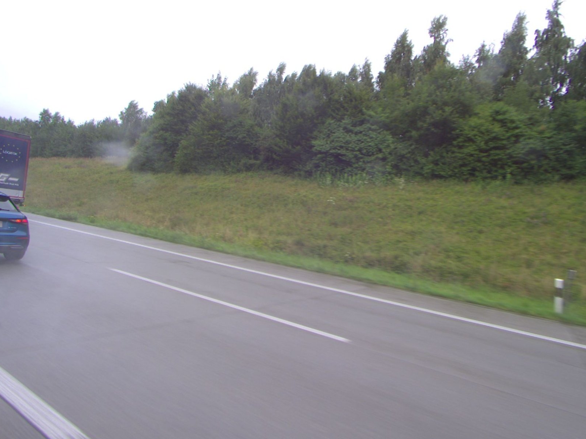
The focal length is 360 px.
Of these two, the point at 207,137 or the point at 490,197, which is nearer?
the point at 490,197

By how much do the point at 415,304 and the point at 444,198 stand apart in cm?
1375

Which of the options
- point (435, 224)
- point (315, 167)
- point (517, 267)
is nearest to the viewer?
point (517, 267)

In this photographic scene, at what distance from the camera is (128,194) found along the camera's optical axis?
33.4m

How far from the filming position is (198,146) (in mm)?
36283

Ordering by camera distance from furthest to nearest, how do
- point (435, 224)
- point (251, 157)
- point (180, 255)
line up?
point (251, 157) > point (435, 224) > point (180, 255)

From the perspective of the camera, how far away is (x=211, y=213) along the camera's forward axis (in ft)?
78.7

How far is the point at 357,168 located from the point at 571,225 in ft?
44.9

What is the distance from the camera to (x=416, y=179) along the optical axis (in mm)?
24087

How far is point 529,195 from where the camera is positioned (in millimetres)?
19882

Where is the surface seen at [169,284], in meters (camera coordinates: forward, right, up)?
(7.43, -2.48, -1.27)

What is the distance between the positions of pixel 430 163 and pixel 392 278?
12733 mm

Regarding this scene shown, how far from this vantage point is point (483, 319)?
25.6ft

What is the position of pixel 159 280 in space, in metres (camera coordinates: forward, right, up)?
(7.80, -2.81, -1.24)

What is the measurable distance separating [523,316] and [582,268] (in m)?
6.41

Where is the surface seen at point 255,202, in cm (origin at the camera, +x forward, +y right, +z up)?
(2578, -262, 115)

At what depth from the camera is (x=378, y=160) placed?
25816mm

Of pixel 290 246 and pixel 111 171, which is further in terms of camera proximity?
pixel 111 171

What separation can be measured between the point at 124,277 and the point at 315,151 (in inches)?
846

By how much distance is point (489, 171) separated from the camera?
75.9 feet

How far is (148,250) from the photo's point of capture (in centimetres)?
1284

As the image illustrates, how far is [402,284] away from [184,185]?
989 inches

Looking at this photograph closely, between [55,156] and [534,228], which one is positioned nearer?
[534,228]
